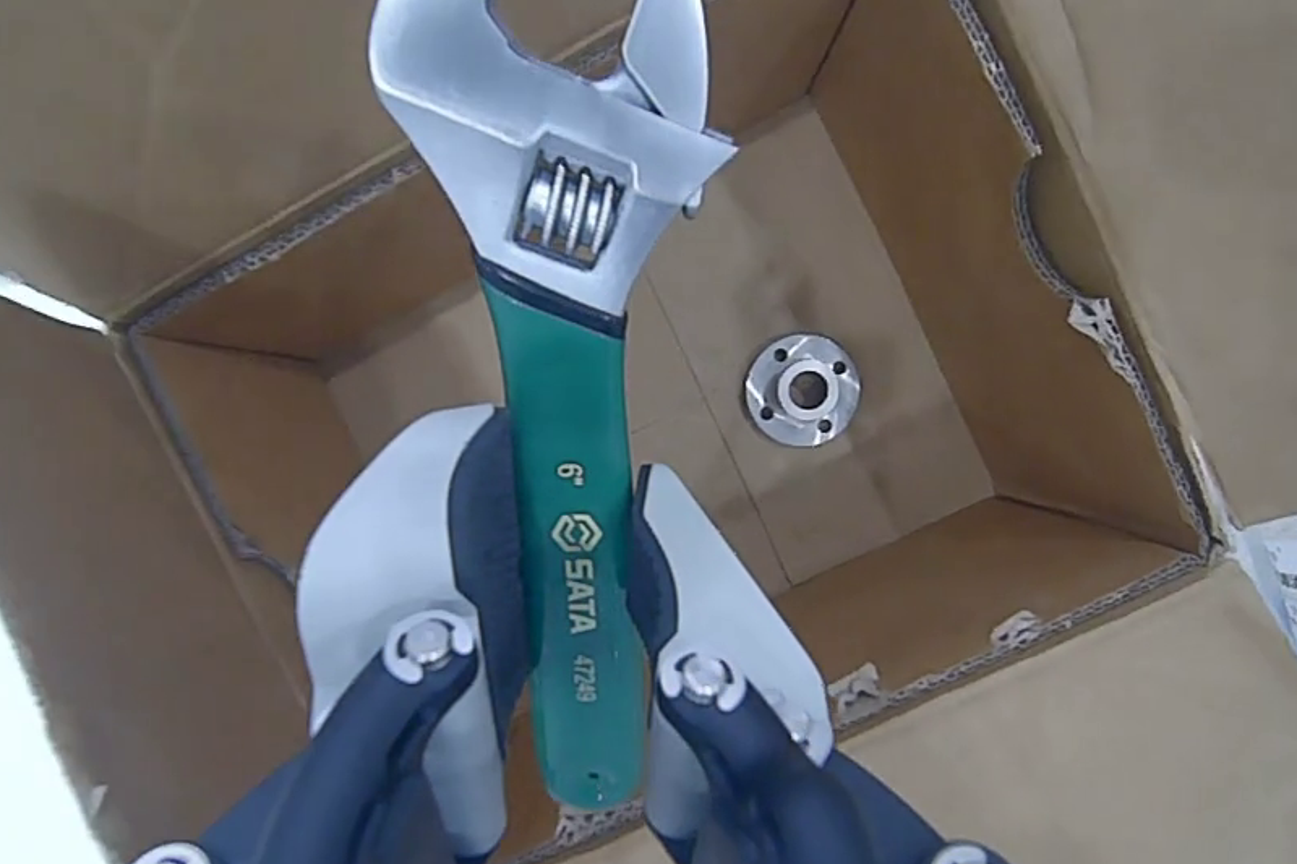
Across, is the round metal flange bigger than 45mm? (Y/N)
Y
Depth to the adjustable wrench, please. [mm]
100
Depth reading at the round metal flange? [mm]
398
